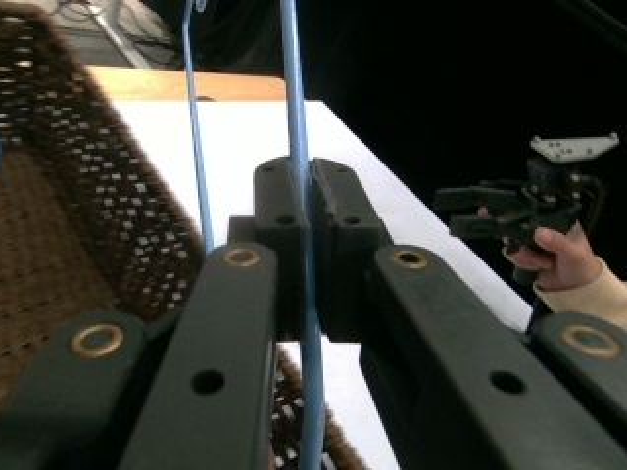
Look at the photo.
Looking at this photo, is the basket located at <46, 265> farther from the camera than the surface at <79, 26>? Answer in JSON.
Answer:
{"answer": false}
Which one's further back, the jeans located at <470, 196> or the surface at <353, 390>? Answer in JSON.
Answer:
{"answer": null}
